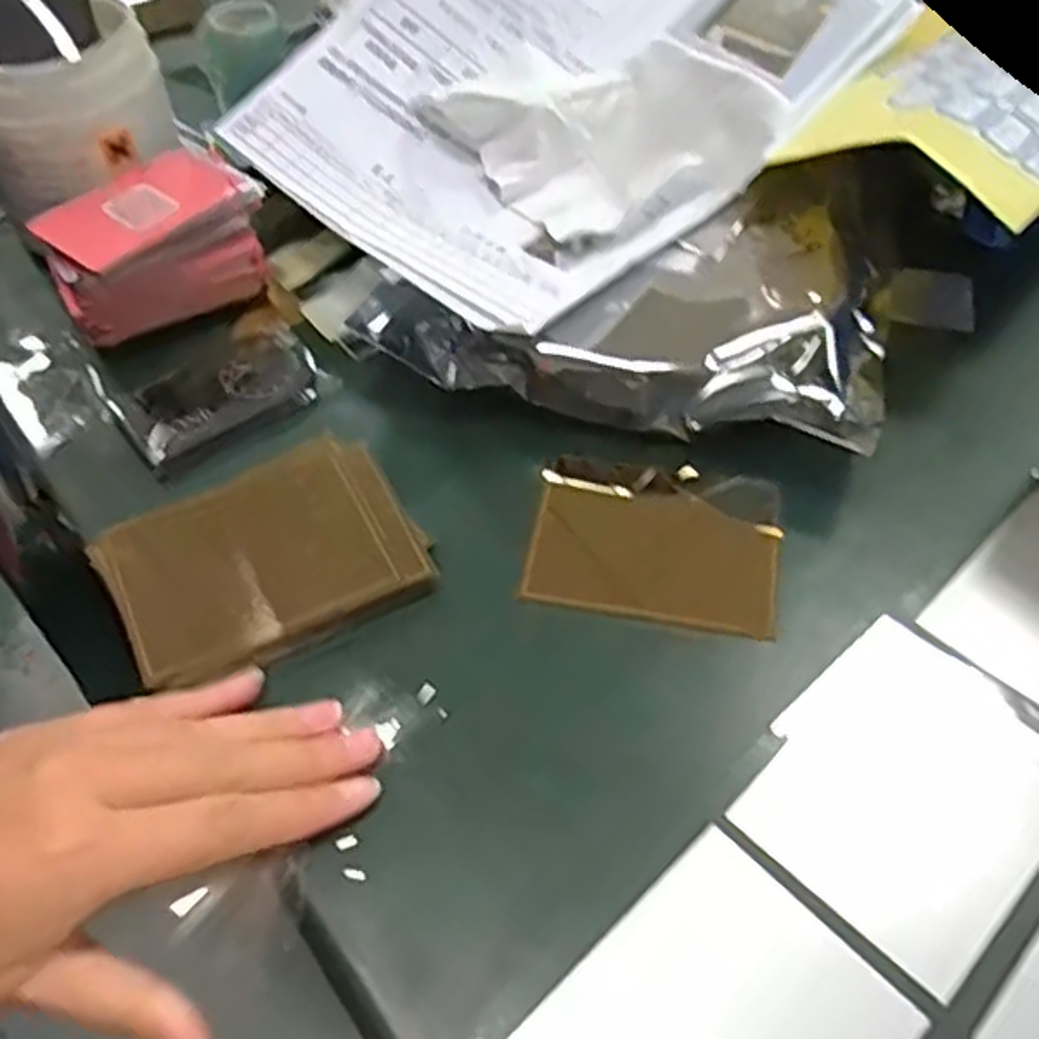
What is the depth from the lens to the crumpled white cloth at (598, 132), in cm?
45.3
